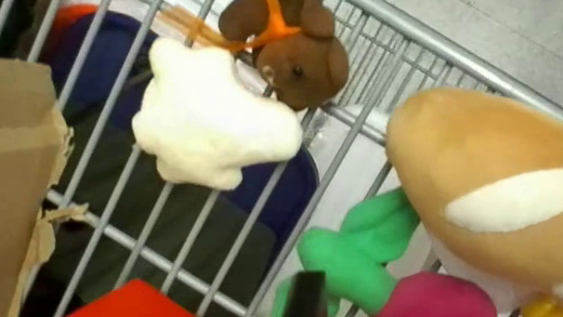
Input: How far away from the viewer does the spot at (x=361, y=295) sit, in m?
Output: Close to 0.274 m.
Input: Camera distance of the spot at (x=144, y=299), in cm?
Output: Looks like 30.6 cm.
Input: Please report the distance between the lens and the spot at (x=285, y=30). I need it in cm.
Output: It's 26.4 cm away.
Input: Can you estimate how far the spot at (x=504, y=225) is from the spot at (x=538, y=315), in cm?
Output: About 6.4 cm apart.
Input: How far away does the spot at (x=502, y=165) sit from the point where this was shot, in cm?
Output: Its depth is about 22.2 cm.
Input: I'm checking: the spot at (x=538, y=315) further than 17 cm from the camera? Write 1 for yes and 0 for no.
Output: 1
